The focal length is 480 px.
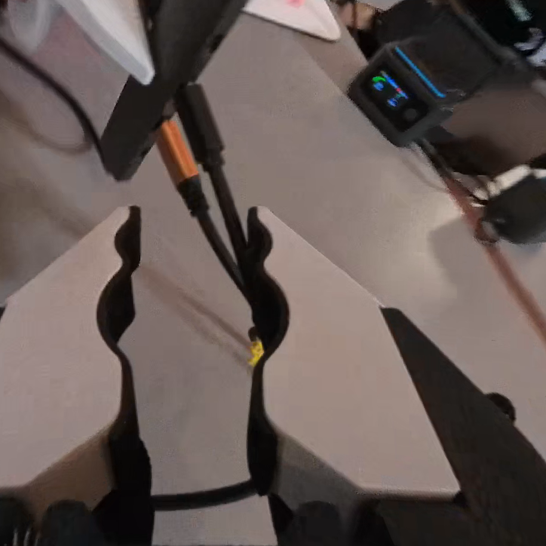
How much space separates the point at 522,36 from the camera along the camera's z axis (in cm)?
224.3

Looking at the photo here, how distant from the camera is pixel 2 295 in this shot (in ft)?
0.603

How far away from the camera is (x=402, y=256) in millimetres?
359

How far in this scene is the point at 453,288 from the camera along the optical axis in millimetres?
374

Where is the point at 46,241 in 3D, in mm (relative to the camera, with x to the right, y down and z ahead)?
(-105, -15, 206)

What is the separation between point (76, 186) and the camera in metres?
0.231

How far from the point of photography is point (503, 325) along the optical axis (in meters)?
0.384

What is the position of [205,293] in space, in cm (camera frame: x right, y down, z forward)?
(-3.7, 0.9, 24.5)

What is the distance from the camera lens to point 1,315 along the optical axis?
8.6 cm

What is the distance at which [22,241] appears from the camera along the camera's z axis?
199 mm

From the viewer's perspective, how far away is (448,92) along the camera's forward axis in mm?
421
